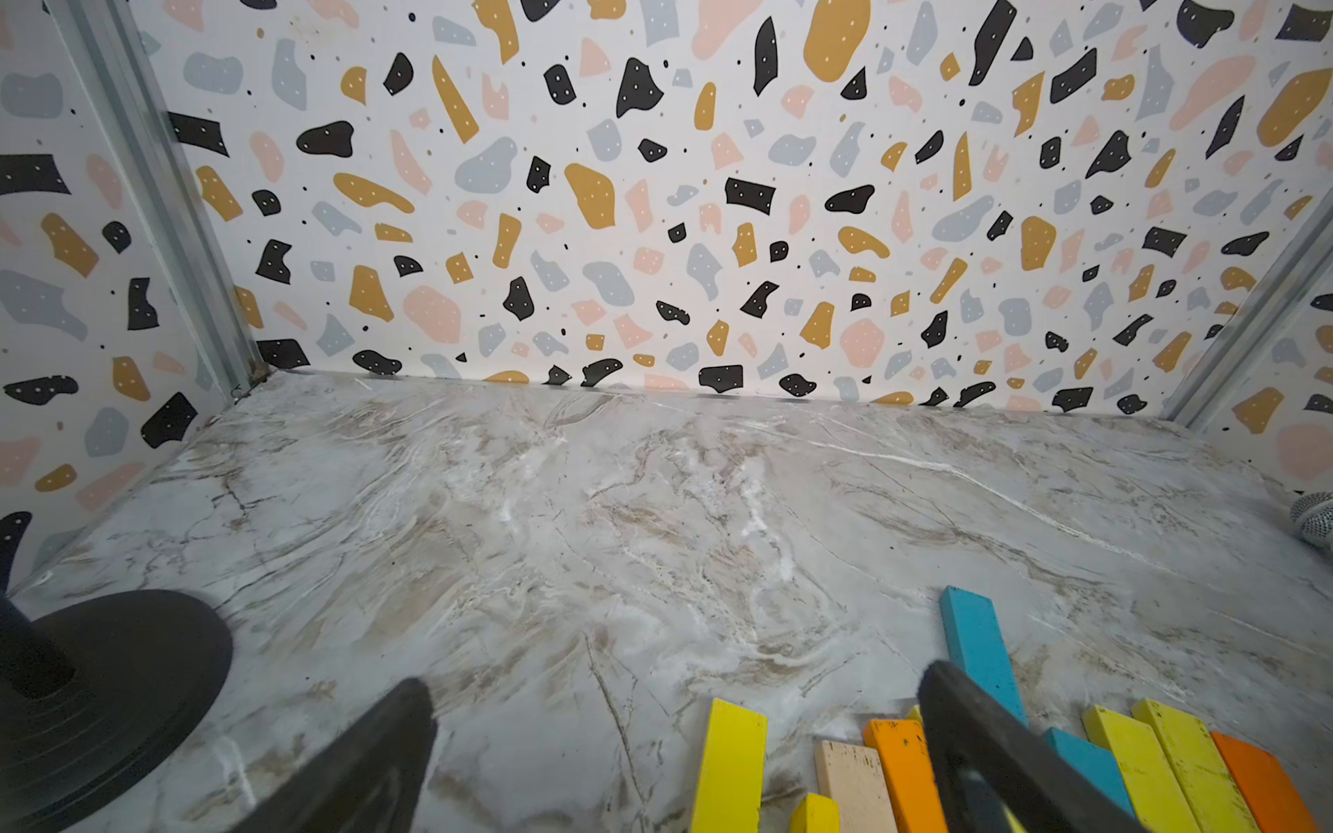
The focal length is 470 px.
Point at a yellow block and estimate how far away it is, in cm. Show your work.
Position in the image: (729, 793)
Opposite edges: (701, 765), (763, 775)
Apparent size = √((763 − 701)² + (775 − 765)²) = 63 px
Actual size ≈ 3.0 cm
Distance = focal length × actual size / apparent size = 470 × 3.0 / 63 = 22.4 cm
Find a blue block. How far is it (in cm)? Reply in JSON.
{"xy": [979, 654], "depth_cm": 29.2}
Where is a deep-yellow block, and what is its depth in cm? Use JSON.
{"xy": [1118, 733], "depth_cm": 26.5}
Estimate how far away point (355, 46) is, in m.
0.38
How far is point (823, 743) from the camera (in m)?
0.24
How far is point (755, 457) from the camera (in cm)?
46.0
